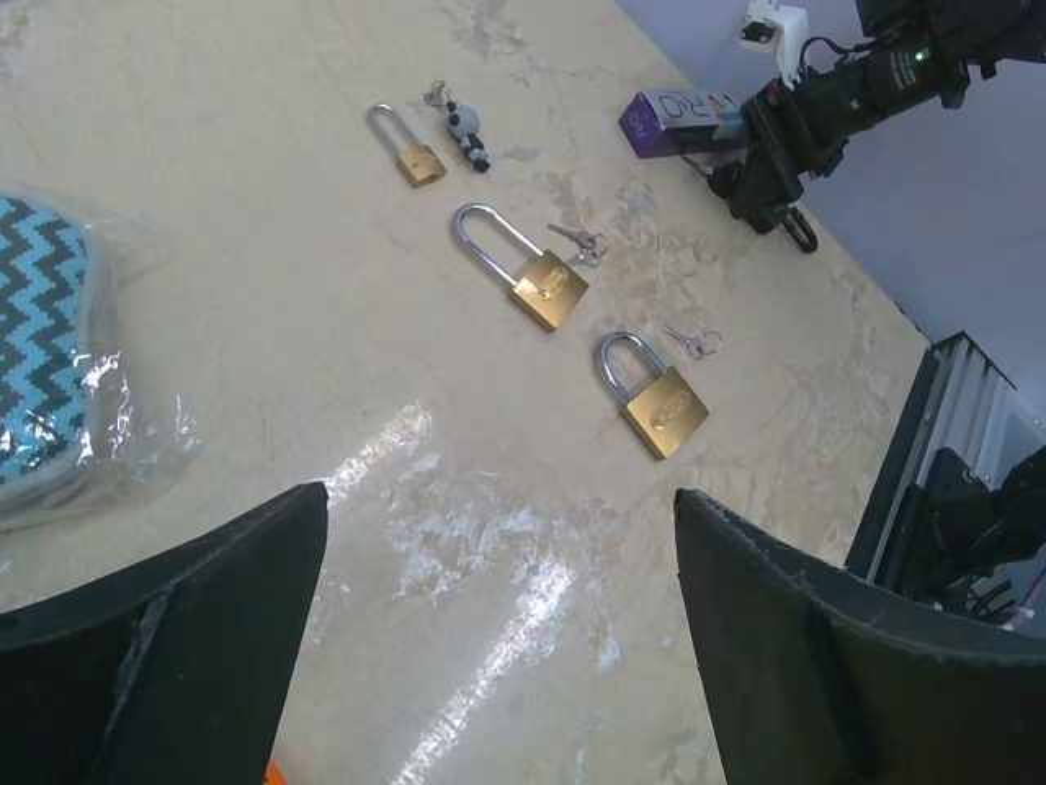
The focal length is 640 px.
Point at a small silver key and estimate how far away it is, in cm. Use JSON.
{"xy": [703, 344], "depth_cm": 56.1}
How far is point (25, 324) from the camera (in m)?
0.283
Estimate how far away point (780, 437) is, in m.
0.561
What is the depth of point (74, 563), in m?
0.304
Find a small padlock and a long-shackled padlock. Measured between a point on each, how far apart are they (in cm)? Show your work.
Small padlock: pixel (666, 412), depth ≈ 49.2 cm
Long-shackled padlock: pixel (549, 287), depth ≈ 48.7 cm
Difference in the image plane ≈ 13.1 cm
Depth difference = 49.2 - 48.7 = 0.5 cm
Distance = sqrt(difference in the image plane^2 + depth difference^2) = sqrt(13.1^2 + 0.5^2) = 13.1 cm
